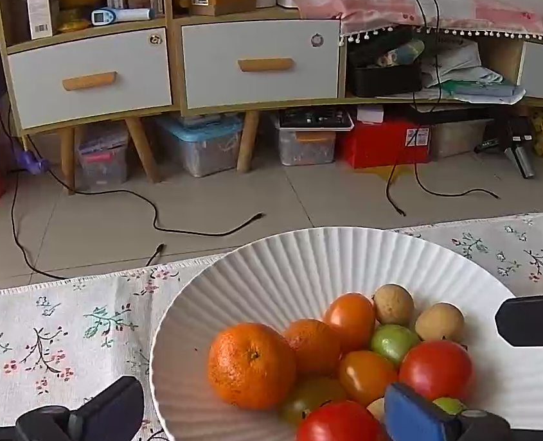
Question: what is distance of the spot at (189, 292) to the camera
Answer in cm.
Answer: 27

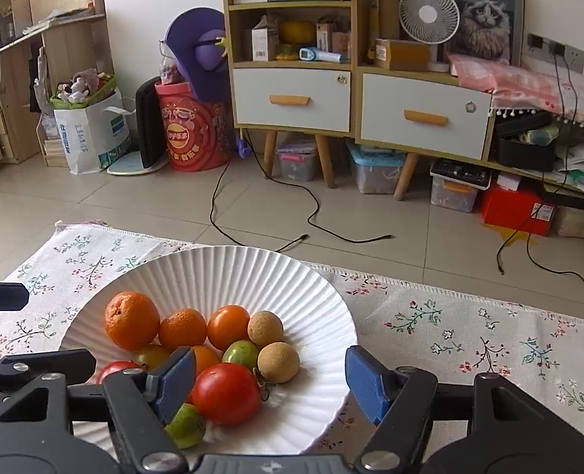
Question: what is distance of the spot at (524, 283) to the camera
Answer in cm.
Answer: 80

